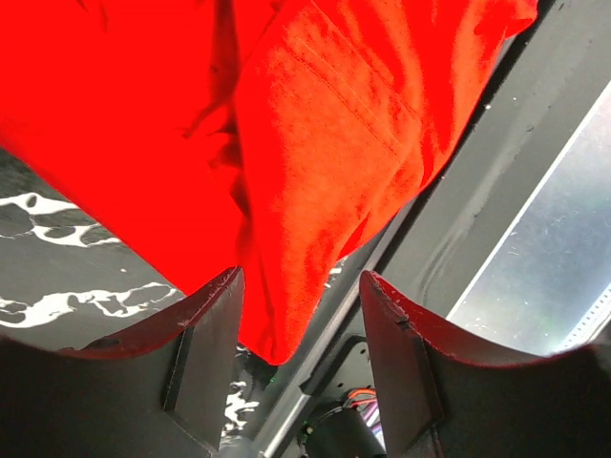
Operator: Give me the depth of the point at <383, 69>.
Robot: It's roughly 20.5 centimeters from the lens.
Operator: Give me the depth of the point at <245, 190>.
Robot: It's roughly 20.1 centimeters from the lens.
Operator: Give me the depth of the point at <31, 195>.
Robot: It's roughly 17.6 centimeters from the lens.
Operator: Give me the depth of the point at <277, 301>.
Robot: It's roughly 21.6 centimeters from the lens.
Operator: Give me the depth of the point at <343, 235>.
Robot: It's roughly 22.4 centimeters from the lens.
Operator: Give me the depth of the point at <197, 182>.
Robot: It's roughly 18.7 centimeters from the lens.
